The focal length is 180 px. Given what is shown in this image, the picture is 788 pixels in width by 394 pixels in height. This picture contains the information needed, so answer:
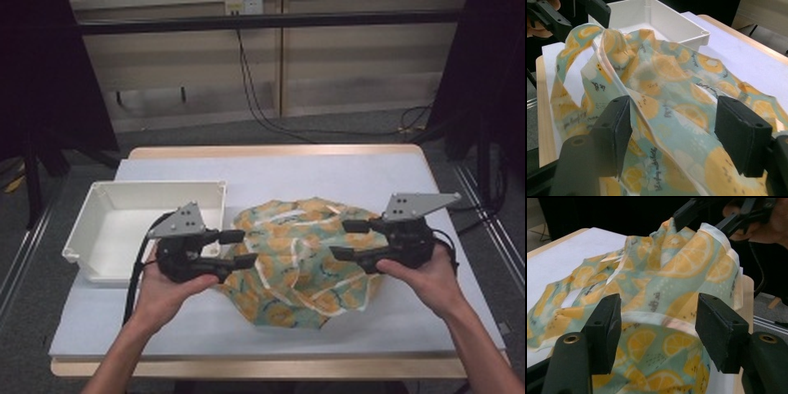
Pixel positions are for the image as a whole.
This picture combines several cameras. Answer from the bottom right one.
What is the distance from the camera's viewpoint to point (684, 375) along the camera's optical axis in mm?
159

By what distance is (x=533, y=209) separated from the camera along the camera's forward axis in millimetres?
1519

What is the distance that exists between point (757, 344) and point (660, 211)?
4.345ft

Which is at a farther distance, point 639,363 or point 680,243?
point 680,243

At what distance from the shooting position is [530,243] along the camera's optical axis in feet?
5.555

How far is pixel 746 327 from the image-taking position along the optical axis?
2.88 inches

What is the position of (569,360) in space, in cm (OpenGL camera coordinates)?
(-2.8, -2.1, -5.4)

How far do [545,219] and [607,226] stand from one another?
467 mm

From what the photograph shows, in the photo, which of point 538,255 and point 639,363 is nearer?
point 639,363

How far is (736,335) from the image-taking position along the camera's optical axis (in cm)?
7.4

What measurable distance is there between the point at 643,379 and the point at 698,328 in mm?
80

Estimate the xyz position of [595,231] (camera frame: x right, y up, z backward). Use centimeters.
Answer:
(-21.4, 22.2, -58.8)

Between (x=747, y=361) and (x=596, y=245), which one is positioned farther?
(x=596, y=245)

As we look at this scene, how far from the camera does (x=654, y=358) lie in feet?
0.501

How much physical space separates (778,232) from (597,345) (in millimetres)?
318

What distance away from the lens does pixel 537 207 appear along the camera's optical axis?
1.541 metres

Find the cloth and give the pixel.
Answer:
[665,272]

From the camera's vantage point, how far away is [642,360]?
15.1cm
